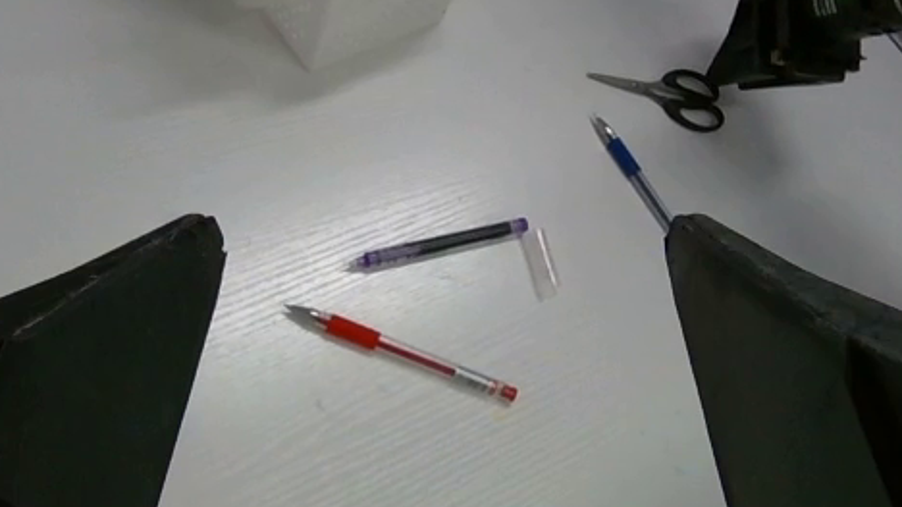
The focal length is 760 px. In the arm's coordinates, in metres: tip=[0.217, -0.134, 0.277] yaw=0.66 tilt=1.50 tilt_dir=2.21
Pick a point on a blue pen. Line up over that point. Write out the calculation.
Blue pen: at (606, 133)
Where the gripper would land: (277, 487)
Error right in the image: about 0.202 m
Error up in the image: about 0.254 m
Image right, in the arm's axes = (cos(yaw), sin(yaw)) = (cos(0.66), sin(0.66)) = (0.790, 0.613)
Image up, in the arm's axes = (-sin(yaw), cos(yaw)) = (-0.613, 0.790)
Move = error right * image right + error up * image up = 0.202 * (0.790, 0.613) + 0.254 * (-0.613, 0.790) = (0.004, 0.324) m
New position = tip + move = (0.217, -0.134) + (0.004, 0.324) = (0.221, 0.190) m
Length of the move = sqrt(0.004^2 + 0.324^2) = 0.324 m
Lined up to begin with (within 0.02 m)? 0.324 >= 0.02, so no
